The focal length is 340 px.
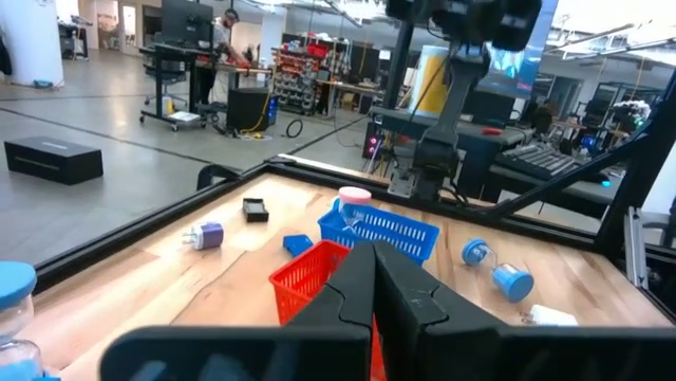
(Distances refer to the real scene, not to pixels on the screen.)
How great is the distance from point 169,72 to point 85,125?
1076mm

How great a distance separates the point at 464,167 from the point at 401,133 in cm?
22.9

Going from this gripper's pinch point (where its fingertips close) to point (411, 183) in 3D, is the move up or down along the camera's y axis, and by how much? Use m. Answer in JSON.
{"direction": "up", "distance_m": 0.042}

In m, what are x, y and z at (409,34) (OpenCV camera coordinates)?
(0.220, -0.513, 1.100)

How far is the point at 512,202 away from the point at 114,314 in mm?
688

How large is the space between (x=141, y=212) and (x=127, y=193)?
34.4 centimetres

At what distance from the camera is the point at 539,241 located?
674mm

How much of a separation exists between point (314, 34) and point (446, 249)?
15.548 ft

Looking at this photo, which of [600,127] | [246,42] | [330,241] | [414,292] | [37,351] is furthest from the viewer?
[246,42]

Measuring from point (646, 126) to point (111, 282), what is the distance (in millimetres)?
845

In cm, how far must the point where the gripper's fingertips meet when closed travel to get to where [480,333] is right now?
6.9

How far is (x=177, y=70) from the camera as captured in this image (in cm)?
404.4

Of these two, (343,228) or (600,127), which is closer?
(343,228)

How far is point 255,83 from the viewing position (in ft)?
16.50

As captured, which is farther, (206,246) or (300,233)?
(300,233)

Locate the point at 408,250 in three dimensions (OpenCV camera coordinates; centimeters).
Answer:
(10.3, 8.6, 52.4)

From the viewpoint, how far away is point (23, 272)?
0.22 metres

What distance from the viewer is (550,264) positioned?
591 mm

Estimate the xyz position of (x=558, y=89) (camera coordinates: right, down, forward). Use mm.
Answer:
(2659, -1274, 4149)

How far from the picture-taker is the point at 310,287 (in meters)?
0.39

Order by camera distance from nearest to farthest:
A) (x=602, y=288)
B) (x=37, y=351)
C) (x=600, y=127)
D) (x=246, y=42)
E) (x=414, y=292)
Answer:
(x=414, y=292) < (x=37, y=351) < (x=602, y=288) < (x=600, y=127) < (x=246, y=42)

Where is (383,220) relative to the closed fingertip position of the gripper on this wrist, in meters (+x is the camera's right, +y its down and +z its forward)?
(0.057, 0.023, 0.428)

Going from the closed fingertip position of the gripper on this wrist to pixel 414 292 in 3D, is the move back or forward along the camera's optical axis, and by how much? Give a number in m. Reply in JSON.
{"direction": "back", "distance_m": 0.040}

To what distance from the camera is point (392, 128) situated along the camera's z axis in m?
1.12

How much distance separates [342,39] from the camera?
467.4 centimetres

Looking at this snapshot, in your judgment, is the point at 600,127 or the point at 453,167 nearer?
the point at 453,167

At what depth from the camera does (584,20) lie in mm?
3833
